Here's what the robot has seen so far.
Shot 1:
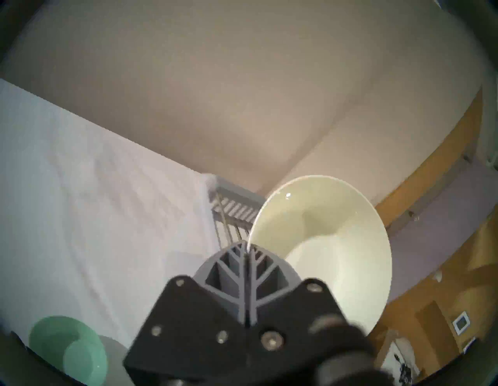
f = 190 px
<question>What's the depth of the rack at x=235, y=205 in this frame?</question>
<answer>42.2 centimetres</answer>
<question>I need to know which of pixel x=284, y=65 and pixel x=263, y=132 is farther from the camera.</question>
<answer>Pixel x=263, y=132</answer>
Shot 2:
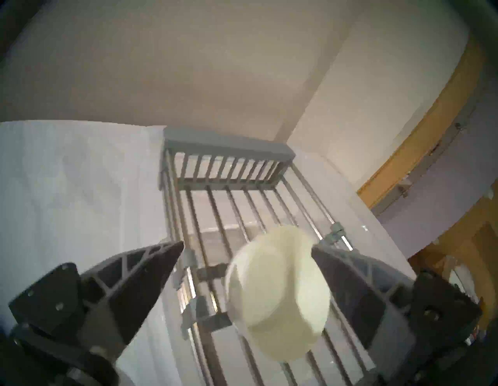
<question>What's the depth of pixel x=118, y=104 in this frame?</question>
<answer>75.4 centimetres</answer>
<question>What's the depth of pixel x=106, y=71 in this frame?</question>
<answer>63.7 centimetres</answer>
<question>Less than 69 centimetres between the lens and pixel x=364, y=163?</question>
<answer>Nope</answer>
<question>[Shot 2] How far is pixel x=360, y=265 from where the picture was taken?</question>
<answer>7.8 centimetres</answer>
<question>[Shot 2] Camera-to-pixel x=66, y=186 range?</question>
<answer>35.6 centimetres</answer>
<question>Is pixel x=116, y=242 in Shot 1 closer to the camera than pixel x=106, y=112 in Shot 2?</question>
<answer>Yep</answer>
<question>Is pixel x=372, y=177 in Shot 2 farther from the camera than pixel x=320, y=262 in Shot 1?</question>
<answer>Yep</answer>
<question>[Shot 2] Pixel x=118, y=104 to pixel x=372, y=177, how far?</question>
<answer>126.4 centimetres</answer>
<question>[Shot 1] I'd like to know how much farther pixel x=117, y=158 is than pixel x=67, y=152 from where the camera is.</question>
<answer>12.6 centimetres</answer>
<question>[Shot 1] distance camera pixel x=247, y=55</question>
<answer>82.0 centimetres</answer>
